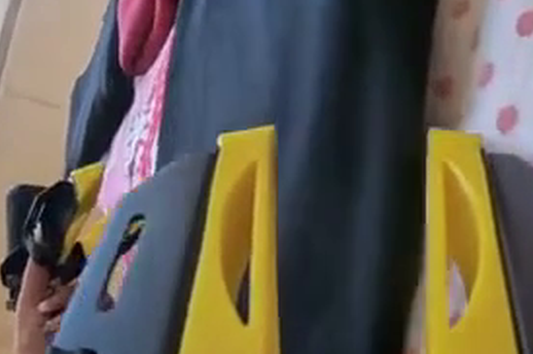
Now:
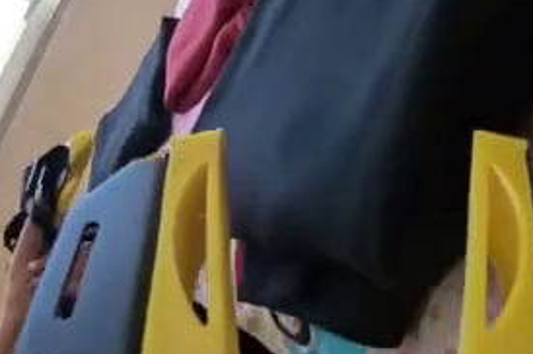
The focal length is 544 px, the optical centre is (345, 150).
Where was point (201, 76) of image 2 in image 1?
[152, 32]
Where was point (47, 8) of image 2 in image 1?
out of view
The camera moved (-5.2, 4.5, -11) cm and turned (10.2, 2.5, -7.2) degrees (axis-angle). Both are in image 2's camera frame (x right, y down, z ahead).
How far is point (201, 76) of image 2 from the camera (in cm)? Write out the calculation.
Match in image 1: (152, 32)
Lens distortion: too large to triangulate
Depth ≈ 77.9 cm
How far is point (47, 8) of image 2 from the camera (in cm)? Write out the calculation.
Match in image 1: out of view, so can't triangulate
Depth ≈ 164.4 cm
